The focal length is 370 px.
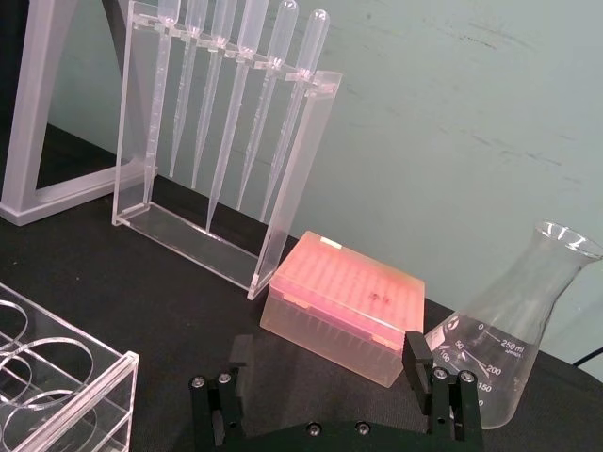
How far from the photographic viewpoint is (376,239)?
737mm

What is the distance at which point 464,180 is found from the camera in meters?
0.64

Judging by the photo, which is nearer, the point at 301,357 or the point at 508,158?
the point at 301,357

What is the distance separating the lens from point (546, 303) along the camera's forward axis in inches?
9.71

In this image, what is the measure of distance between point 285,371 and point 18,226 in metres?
0.26

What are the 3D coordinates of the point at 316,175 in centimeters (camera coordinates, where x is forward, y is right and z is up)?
(72.2, 2.9, 10.0)

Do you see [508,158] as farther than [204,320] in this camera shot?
Yes

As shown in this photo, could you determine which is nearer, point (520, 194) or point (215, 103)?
point (520, 194)

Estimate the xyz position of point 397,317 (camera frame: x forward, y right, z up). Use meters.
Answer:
(0.289, 0.075, -0.071)

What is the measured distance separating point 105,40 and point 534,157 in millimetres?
830

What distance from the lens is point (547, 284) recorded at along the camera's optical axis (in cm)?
23.9

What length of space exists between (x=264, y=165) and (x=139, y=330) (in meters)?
0.51

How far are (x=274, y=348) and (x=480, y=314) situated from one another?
0.522 feet

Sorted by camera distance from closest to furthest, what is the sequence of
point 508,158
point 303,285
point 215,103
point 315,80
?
point 315,80 → point 303,285 → point 508,158 → point 215,103

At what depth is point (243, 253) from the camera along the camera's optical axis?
1.284ft

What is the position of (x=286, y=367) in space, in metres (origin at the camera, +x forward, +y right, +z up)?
(0.286, -0.011, -0.109)

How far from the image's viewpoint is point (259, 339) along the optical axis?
0.984 feet

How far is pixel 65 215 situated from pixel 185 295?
0.14 m

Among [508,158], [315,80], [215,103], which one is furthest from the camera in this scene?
[215,103]

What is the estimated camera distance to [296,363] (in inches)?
11.46

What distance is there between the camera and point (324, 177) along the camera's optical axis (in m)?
0.72

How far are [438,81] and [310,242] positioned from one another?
0.41 m

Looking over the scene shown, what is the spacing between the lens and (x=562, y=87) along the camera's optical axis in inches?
21.08
